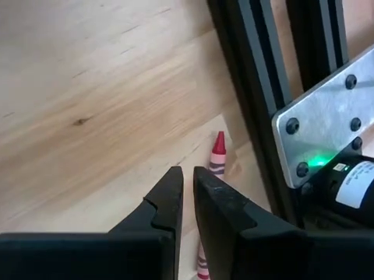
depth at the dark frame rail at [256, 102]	5.6 inches.
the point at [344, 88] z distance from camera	6.4 inches.
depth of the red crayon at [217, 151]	5.9 inches.
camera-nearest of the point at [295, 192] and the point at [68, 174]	The point at [68, 174].
